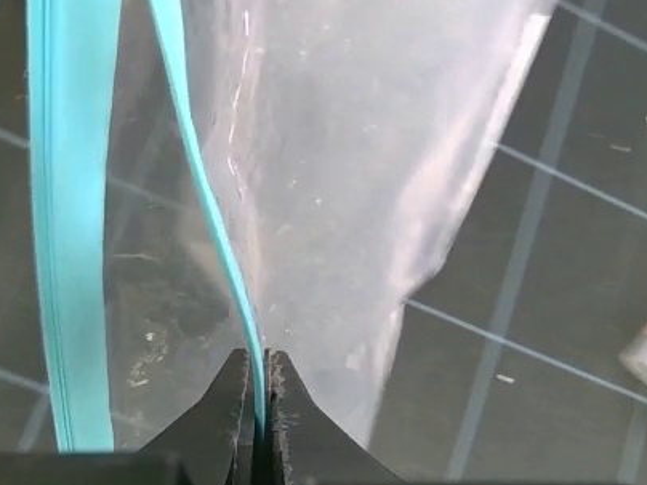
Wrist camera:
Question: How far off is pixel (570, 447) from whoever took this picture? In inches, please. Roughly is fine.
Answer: It's about 14 in away.

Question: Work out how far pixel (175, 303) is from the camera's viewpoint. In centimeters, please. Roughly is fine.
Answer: It's roughly 31 cm from the lens.

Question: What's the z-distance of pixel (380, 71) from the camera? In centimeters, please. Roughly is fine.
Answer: It's 36 cm away.

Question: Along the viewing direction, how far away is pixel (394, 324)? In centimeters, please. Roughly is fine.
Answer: 34 cm.

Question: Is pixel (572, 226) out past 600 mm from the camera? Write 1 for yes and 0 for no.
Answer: 0

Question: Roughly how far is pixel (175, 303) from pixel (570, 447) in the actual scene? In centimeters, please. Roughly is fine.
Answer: Looks like 24 cm.

